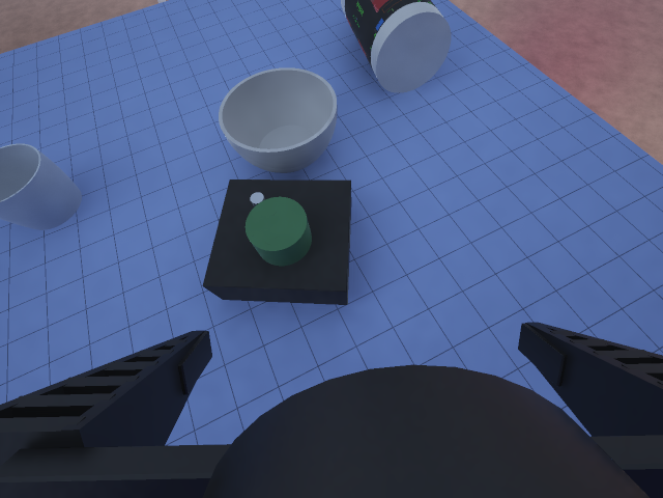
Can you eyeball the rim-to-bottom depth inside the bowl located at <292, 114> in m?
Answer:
0.04
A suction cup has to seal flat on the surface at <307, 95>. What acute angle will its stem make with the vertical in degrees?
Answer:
73
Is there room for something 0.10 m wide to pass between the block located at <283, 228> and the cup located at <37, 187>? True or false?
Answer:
true
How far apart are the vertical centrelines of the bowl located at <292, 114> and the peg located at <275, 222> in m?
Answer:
0.10
